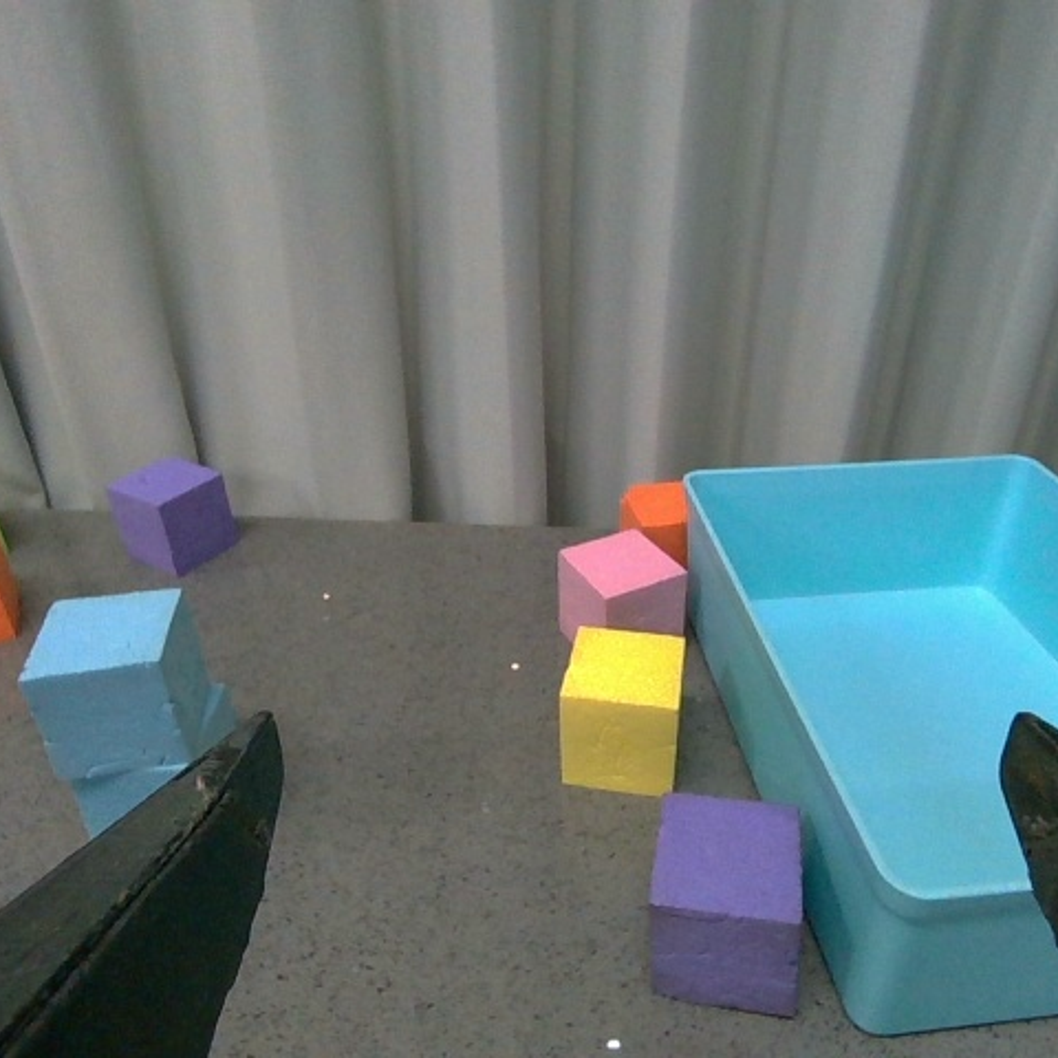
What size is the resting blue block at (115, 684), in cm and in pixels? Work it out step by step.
Real size ≈ 7.8 cm
Opposite edges: (103, 599), (127, 769)
Apparent size = √((127 - 103)² + (769 - 599)²) = 172 px
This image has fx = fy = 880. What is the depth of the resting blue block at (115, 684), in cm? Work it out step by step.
Distance from the camera = focal length × real size / apparent size = 880 × 7.8 / 172 = 39.9 cm
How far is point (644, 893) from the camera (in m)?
0.402
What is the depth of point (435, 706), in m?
0.515
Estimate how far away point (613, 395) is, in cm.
67.8
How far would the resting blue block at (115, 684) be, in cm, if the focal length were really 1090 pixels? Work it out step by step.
Distance from the camera = focal length × real size / apparent size = 1090 × 7.8 / 172 = 49.4 cm
